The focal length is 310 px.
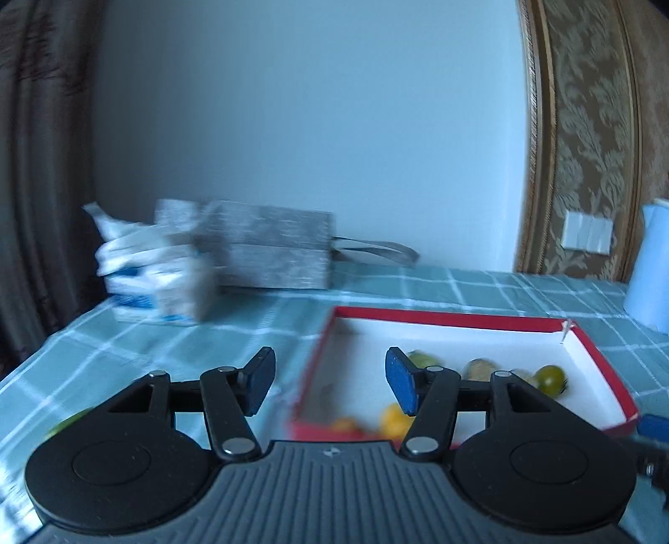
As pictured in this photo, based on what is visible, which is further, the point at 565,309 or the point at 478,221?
the point at 478,221

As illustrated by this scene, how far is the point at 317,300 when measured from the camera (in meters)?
0.45

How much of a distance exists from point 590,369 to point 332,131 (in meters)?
0.68

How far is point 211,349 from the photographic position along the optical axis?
32.9 cm

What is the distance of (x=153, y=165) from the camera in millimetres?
750

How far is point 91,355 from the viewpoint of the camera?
0.944ft

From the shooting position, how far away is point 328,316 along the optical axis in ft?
1.13

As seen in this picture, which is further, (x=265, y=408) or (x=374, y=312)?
(x=374, y=312)

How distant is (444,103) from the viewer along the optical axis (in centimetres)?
61.2

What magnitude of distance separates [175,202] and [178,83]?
0.49m

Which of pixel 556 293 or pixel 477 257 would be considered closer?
pixel 556 293

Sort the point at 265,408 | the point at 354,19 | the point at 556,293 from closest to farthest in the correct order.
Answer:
the point at 265,408, the point at 556,293, the point at 354,19

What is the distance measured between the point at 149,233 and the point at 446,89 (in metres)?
0.68

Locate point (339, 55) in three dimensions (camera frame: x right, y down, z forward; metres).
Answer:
(0.019, -0.529, 0.604)

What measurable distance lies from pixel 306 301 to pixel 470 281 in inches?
11.87

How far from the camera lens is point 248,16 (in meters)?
0.58

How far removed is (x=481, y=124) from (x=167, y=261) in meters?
0.71

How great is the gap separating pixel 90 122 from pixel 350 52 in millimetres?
837

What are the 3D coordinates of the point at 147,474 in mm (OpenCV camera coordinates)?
(-37, 39, 45)

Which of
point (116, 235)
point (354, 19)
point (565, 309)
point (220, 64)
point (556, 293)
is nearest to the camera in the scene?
point (116, 235)

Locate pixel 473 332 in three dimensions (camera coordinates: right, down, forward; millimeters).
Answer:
(171, 64, 346)

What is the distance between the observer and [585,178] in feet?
1.76

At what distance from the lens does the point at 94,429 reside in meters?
0.05
